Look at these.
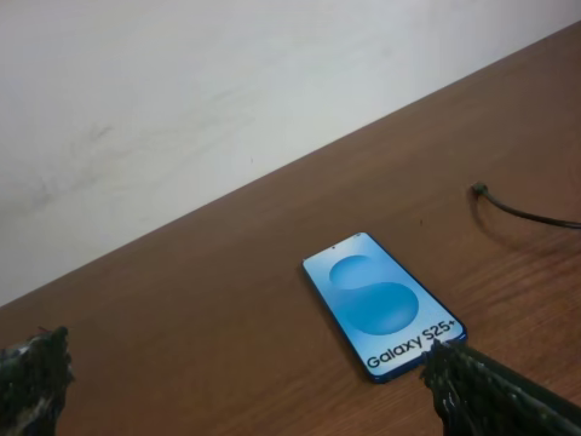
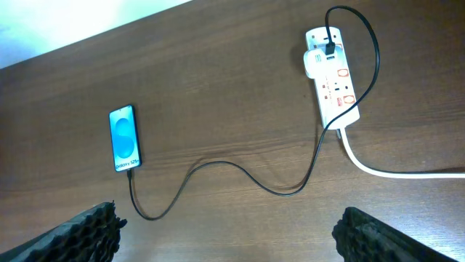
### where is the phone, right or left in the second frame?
Left

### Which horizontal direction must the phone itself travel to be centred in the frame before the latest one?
Left

